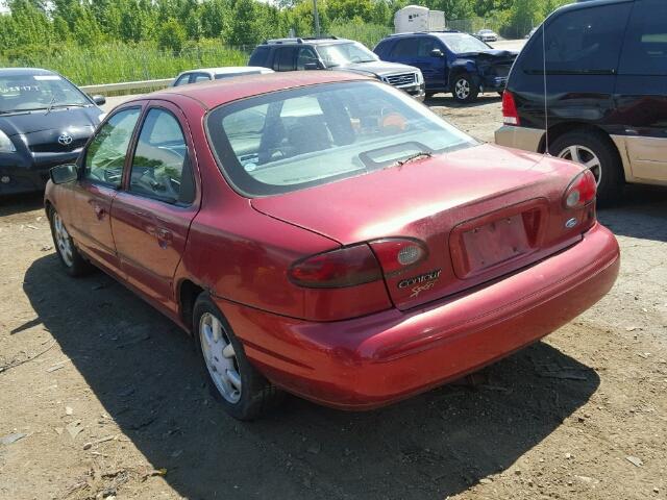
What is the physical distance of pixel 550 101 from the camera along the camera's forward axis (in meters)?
6.29

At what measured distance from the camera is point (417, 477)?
276 centimetres

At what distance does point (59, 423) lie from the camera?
139 inches

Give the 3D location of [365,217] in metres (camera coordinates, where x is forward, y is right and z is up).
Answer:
(2.70, 0.13, 0.13)

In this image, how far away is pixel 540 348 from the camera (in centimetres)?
373

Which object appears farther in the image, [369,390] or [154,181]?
[154,181]

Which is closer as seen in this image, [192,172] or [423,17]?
[192,172]

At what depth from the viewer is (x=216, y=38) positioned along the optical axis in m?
53.8

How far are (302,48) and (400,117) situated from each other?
12037 mm

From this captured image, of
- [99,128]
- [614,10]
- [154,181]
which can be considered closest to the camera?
[154,181]

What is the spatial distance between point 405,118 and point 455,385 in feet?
5.00

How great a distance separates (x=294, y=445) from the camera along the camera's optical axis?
3111 millimetres

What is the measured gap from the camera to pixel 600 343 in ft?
12.3

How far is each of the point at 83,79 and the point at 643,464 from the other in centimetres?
3183

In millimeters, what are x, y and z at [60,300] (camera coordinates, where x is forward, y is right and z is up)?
(5363, -2211, -410)

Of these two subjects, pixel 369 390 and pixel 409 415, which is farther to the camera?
pixel 409 415

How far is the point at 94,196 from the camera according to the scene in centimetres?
462

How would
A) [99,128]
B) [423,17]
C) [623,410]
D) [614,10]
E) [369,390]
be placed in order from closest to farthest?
[369,390] < [623,410] < [99,128] < [614,10] < [423,17]

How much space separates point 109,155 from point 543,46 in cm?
408

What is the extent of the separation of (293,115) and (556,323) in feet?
5.66

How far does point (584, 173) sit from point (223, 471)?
7.44ft

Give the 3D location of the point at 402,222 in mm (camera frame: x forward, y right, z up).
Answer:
(2656, 279, 111)

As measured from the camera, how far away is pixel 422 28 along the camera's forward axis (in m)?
53.5
